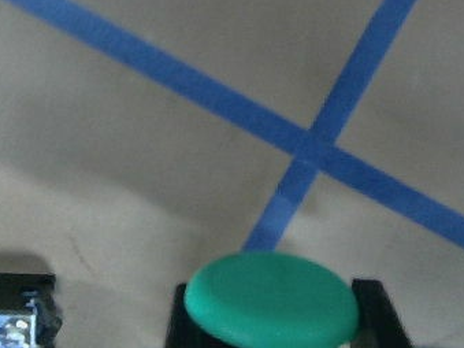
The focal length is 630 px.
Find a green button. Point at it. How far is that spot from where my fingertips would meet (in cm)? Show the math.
Where the fingertips would meet: pixel (283, 315), depth ≈ 16.0 cm
Green button: pixel (268, 303), depth ≈ 14.3 cm
Forward = object depth - fingertip depth = 14.3 - 16.0 = -1.7 cm
Right of the fingertips ≈ -0.5 cm
Down from the fingertips ≈ -0.9 cm
Total distance = sqrt(forward^2 + right^2 + down^2) = sqrt((-1.7)^2 + (-0.5)^2 + (-0.9)^2) = 2.0 cm
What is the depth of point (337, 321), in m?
0.138
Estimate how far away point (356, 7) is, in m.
0.203
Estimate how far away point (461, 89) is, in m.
0.208
